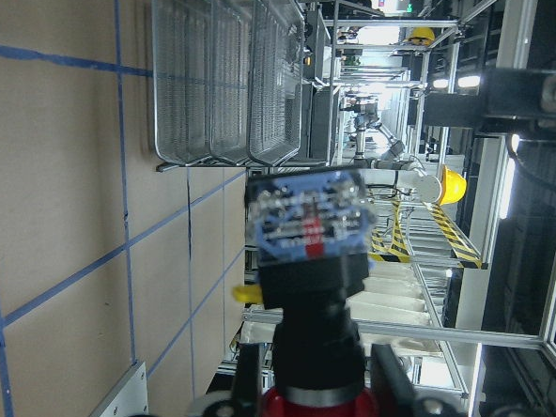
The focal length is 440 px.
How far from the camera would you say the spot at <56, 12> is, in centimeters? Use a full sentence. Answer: The distance between the lens and the spot at <56, 12> is 44.2 cm.
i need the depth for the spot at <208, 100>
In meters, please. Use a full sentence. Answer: The z-distance from the camera to the spot at <208, 100> is 0.679 m.
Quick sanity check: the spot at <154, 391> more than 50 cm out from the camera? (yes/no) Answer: Yes.
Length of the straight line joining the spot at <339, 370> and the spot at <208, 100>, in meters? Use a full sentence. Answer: Measured in 3D, the distance from the spot at <339, 370> to the spot at <208, 100> is 0.609 m.
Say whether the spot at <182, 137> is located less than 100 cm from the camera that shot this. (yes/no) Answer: Yes.
